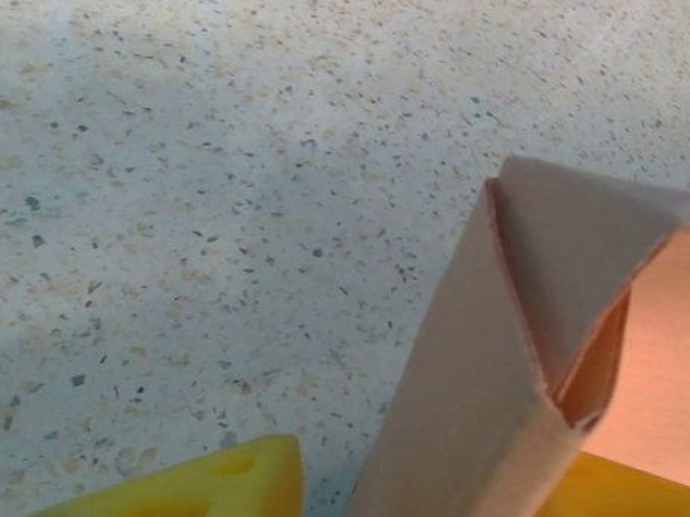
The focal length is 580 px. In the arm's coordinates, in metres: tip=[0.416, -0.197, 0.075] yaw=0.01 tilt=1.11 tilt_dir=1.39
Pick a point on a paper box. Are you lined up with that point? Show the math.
Paper box: at (678, 335)
Going straight down, the gripper lands at: (402, 466)
Offset right in the image ≈ 0.049 m
Offset up in the image ≈ 0.025 m
Image right, in the arm's axes = (cos(yaw), sin(yaw)) = (cos(0.01), sin(0.01)) = (1.000, 0.010)
Image up, in the arm's axes = (-sin(yaw), cos(yaw)) = (-0.010, 1.000)
Move = offset right × image right + offset up × image up = 0.049 × (1.000, 0.010) + 0.025 × (-0.010, 1.000) = (0.049, 0.025) m
Goal = tip + move = (0.416, -0.197) + (0.049, 0.025) = (0.465, -0.172) m
Length of the move = √(0.049² + 0.025²) = 0.055 m
Lined up (within 0.02 m)? 0.055 ≥ 0.02, so no
